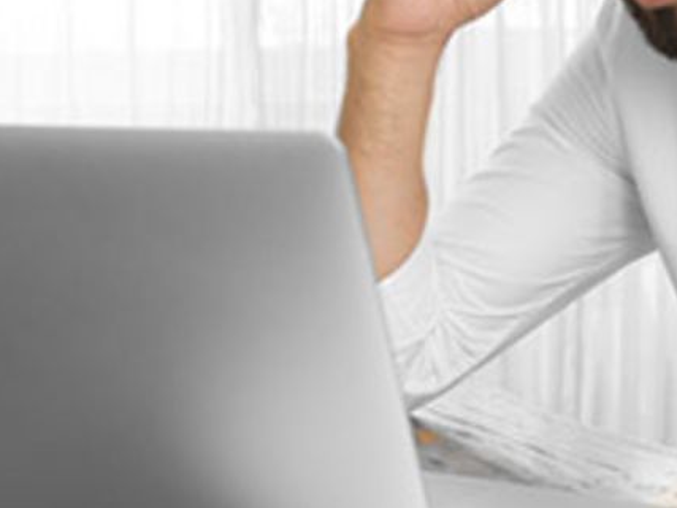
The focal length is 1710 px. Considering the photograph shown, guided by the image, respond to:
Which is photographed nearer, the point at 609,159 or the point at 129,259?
the point at 129,259

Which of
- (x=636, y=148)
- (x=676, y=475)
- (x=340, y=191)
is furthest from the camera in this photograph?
(x=636, y=148)

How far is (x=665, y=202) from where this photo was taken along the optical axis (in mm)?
1450

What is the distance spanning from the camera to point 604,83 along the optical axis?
1.51 metres

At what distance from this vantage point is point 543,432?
1.28 meters

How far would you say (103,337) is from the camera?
84 cm

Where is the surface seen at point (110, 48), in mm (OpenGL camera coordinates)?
(-390, 352, -2935)

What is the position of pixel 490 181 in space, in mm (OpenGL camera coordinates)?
(138, 66, -1548)

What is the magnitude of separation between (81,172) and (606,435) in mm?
582

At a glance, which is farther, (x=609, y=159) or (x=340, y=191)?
(x=609, y=159)

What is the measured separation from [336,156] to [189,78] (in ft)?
7.61

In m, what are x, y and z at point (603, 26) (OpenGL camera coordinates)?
(0.24, 0.20, -1.52)

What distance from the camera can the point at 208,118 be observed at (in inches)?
120

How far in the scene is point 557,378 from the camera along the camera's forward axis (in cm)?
329

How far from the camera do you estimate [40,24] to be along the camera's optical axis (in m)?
2.89

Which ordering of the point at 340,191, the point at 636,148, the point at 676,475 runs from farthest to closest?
1. the point at 636,148
2. the point at 676,475
3. the point at 340,191

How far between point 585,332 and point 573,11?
0.62m

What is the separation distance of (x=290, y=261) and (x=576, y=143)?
82 cm

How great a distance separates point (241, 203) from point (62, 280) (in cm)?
13

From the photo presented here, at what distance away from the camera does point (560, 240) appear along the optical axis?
1532 mm

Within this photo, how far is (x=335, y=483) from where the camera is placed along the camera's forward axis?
31.1 inches

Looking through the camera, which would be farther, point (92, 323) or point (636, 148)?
point (636, 148)

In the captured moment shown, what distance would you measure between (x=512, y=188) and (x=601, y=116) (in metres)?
0.10
